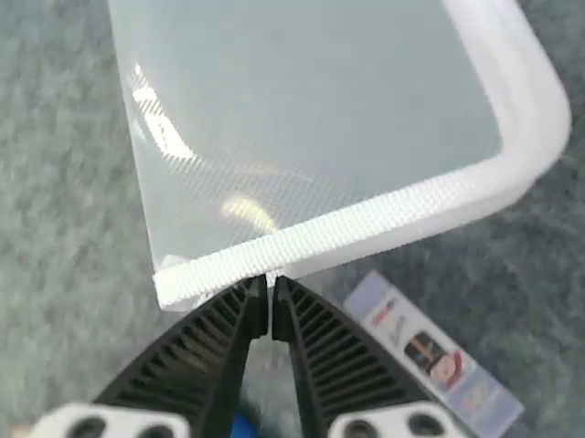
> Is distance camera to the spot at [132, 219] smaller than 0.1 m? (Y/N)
N
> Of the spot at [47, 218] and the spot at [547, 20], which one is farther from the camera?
The spot at [47, 218]
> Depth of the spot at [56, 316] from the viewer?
Around 0.209 m
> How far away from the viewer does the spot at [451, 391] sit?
Around 0.160 m
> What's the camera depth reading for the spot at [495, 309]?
Around 0.160 m
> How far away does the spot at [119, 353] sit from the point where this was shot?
Around 0.198 m
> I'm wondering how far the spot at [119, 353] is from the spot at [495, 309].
Around 0.169 m
